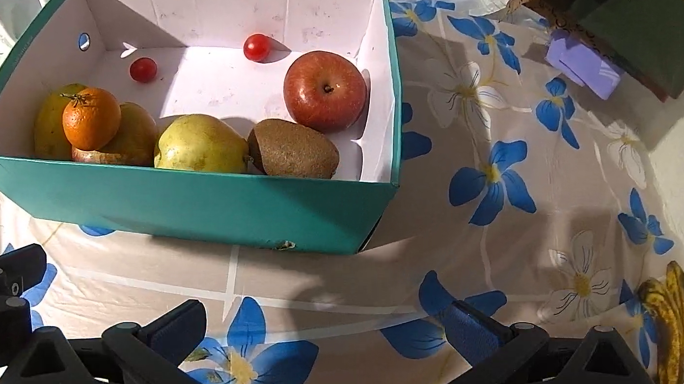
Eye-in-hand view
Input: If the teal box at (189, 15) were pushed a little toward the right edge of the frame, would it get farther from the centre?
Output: no
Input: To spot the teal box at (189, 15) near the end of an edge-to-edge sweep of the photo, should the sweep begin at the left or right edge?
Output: right
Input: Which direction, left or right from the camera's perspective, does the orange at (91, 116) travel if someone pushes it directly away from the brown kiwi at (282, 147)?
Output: left
